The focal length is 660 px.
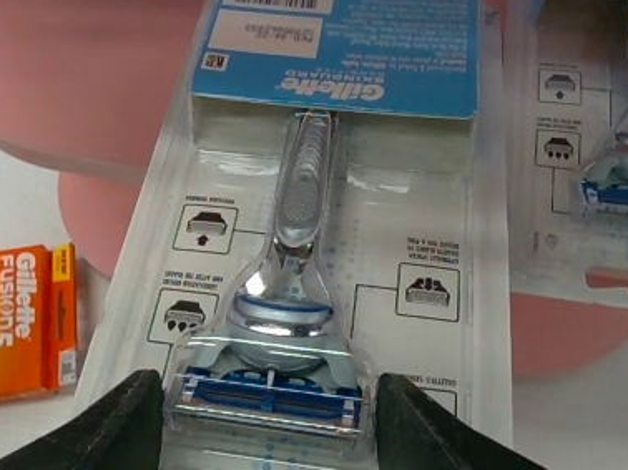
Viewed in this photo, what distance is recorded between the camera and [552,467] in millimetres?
387

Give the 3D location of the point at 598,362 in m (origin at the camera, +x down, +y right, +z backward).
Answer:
(0.080, 0.178, -0.414)

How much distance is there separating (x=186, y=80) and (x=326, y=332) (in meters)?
0.102

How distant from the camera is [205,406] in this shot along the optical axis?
0.141 metres

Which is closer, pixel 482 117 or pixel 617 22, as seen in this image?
pixel 482 117

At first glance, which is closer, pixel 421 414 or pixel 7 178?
pixel 421 414

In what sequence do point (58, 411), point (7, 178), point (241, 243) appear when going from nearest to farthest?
1. point (241, 243)
2. point (58, 411)
3. point (7, 178)

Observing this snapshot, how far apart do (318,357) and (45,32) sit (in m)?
0.213

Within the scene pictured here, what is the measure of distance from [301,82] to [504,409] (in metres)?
0.101

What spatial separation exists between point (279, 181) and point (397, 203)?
3.5 centimetres

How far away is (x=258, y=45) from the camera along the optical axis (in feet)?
0.633

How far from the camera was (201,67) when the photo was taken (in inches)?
7.38

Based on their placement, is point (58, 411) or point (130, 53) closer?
point (130, 53)

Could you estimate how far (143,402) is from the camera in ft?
0.404

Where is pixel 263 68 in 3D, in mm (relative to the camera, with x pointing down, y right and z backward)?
(-46, -14, -188)

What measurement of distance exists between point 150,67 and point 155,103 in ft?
0.062

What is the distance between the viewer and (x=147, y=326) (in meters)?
0.160

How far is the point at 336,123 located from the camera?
0.184m

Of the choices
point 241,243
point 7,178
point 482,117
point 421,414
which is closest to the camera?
point 421,414

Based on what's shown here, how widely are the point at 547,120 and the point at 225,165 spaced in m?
0.135

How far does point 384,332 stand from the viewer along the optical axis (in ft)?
0.530

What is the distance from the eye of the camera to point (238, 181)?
7.39 inches

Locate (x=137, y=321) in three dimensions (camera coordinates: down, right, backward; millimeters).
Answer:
(22, -44, -161)
